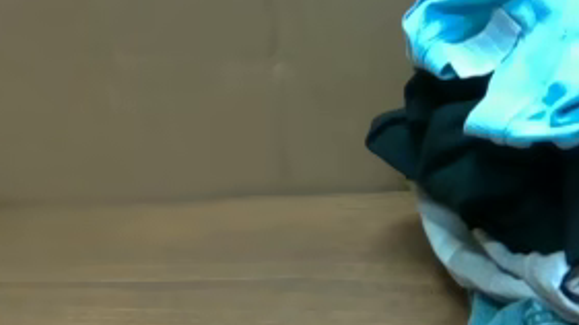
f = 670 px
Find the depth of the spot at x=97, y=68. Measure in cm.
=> About 62.4cm.
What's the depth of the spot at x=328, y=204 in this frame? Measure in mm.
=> About 622mm.
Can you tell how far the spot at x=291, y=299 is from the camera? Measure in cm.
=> About 47.6cm.
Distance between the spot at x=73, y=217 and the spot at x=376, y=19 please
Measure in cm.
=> About 34.7cm.
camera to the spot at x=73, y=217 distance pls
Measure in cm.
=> About 65.9cm.
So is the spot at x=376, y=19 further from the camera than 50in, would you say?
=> No.
